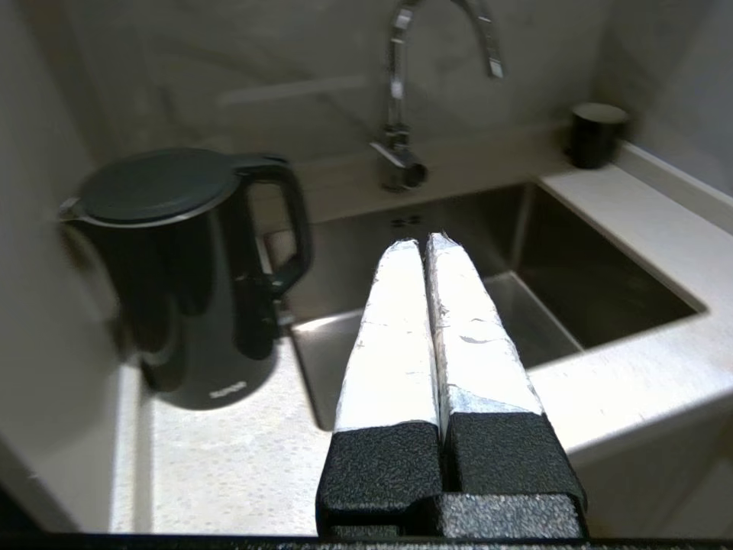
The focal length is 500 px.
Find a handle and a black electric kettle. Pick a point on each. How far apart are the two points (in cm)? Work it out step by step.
Handle: at (259, 169), depth: about 43.6 cm
Black electric kettle: at (158, 211), depth: about 37.3 cm
Offset in the image plane: about 7.7 cm
Depth offset = 43.6 - 37.3 = 6.3 cm
Distance = sqrt(offset in the image plane^2 + depth offset^2) = sqrt(7.7^2 + 6.3^2) = 9.9 cm
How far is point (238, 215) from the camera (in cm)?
42.3
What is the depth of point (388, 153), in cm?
74.3
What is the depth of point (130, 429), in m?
0.439
